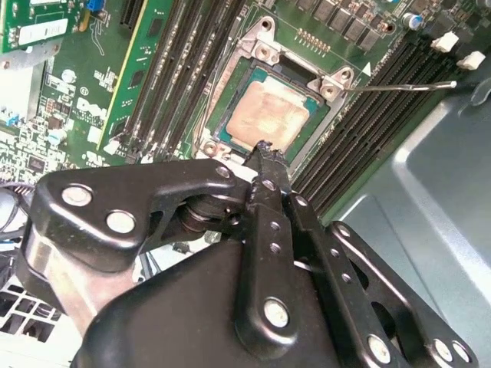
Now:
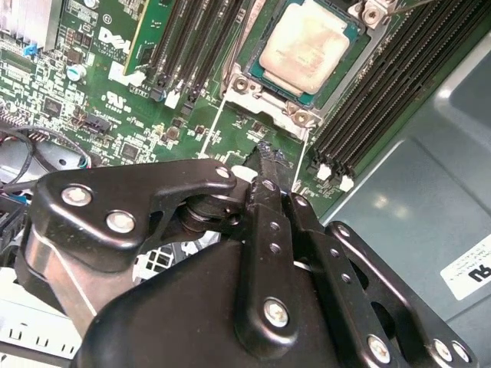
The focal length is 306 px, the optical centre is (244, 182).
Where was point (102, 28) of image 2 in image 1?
[80, 99]
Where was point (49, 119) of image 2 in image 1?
[33, 174]
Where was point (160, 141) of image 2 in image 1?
hidden
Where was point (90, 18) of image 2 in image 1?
[69, 90]
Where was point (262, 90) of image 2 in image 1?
[231, 152]
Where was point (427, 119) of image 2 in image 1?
[386, 179]
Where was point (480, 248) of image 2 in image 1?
hidden
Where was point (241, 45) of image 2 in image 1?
[209, 113]
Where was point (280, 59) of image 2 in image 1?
[246, 127]
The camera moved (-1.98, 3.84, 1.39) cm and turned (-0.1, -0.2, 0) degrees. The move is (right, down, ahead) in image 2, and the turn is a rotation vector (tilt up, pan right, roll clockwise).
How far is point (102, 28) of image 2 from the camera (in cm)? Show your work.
In image 1: (80, 99)
Lens distortion: small
With the camera's turn undone = (80, 99) rotated by (0.1, 0.2, 0) degrees = (81, 99)
Disparity in y = 99 − 28 = 71 px
Pixels from centre = 99 − 182 = -83 px
Depth = (focal length × move down − pixels from centre × move ahead) ÷ disparity = (306 × 3.84 − (-83) × 1.39) ÷ 71 = (1175.04 − (-115.37)) ÷ 71 = 1290.41 ÷ 71 = 18.2 cm
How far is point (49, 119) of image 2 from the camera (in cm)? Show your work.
In image 1: (33, 174)
Lens distortion: small
With the camera's turn undone = (33, 174) rotated by (0.1, 0.2, 0) degrees = (35, 173)
Disparity in y = 173 − 119 = 54 px
Pixels from centre = 173 − 182 = -9 px
Depth = (focal length × move down − pixels from centre × move ahead) ÷ disparity = (306 × 3.84 − (-9) × 1.39) ÷ 54 = (1175.04 − (-12.51)) ÷ 54 = 1187.55 ÷ 54 = 22.0 cm
